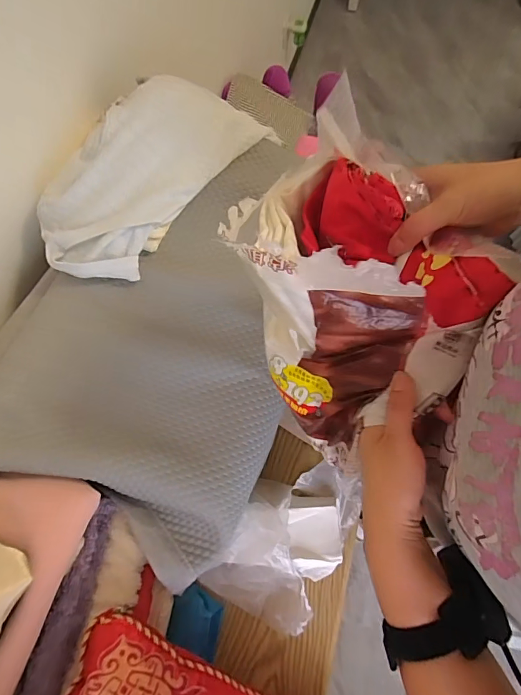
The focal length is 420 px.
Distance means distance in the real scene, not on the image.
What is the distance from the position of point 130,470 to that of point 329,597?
0.350 meters

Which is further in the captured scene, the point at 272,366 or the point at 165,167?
the point at 165,167

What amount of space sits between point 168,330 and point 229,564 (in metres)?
0.332

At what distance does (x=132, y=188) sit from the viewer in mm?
565

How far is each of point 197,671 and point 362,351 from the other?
40.5 centimetres

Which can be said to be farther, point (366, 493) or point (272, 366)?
point (272, 366)

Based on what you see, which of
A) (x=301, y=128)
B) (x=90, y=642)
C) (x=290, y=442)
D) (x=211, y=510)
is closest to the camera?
(x=90, y=642)

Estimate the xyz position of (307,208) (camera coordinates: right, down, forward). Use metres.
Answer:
(0.043, -0.129, 0.392)

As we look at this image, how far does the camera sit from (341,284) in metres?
0.313

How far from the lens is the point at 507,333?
10.59 inches

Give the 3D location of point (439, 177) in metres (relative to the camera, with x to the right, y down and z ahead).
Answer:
(0.146, -0.139, 0.343)

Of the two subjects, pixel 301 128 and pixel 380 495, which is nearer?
pixel 380 495

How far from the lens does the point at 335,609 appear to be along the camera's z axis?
613 millimetres

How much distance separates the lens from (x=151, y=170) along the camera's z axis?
0.575m

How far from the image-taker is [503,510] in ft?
0.744

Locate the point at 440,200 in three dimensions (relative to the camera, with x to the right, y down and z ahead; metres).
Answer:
(0.140, -0.115, 0.330)

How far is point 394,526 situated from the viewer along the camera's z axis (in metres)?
0.317

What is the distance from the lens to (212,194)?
623 millimetres

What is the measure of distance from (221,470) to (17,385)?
0.277 metres

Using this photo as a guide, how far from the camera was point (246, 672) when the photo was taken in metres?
0.582

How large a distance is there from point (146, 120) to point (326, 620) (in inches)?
29.53

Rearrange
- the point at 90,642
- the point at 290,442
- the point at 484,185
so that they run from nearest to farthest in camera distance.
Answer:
1. the point at 484,185
2. the point at 90,642
3. the point at 290,442

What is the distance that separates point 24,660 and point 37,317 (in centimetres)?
39.3
